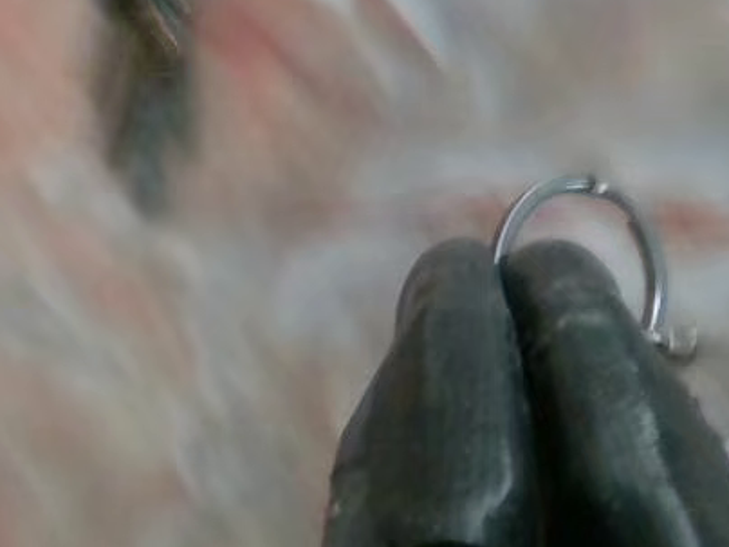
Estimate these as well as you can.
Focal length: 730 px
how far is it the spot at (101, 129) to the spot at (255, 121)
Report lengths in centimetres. 4.8 centimetres.
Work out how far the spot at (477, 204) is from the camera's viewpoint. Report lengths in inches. 9.7 inches.
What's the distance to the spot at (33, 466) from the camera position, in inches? 11.1 inches.
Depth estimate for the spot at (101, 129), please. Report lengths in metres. 0.232 metres.
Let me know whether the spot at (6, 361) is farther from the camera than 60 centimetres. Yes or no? No.
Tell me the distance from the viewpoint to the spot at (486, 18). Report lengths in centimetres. 22.5 centimetres.
